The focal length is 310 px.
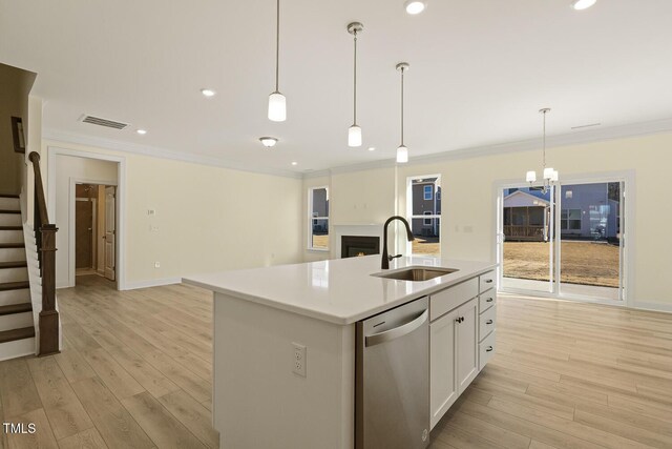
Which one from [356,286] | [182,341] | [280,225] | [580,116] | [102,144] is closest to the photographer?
[356,286]

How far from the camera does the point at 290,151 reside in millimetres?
6504

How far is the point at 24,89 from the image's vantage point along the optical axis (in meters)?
4.00

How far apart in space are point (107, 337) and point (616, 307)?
682cm

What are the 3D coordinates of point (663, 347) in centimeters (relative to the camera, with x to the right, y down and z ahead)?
(332, 125, 319)

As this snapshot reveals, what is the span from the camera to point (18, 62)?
2.87 m

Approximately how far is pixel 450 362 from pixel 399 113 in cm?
328

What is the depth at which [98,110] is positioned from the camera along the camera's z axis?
412 cm

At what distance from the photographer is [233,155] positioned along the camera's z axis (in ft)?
22.1

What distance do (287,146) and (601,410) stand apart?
5540mm

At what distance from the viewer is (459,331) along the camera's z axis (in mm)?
2039

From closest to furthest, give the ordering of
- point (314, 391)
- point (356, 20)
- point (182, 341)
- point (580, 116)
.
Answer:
point (314, 391), point (356, 20), point (182, 341), point (580, 116)

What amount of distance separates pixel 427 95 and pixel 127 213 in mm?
5444

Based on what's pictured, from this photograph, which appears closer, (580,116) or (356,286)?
(356,286)

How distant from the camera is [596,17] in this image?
2244mm

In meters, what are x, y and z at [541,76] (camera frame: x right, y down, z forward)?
(2.04, -1.47, 3.13)

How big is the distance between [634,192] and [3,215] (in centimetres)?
873

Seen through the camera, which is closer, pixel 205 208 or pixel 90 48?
pixel 90 48

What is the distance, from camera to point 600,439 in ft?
5.99

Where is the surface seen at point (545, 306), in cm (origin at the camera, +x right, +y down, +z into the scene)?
(321, 125, 480)

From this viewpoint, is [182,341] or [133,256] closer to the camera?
[182,341]

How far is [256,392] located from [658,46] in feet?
13.0

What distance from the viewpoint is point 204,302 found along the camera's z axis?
488cm
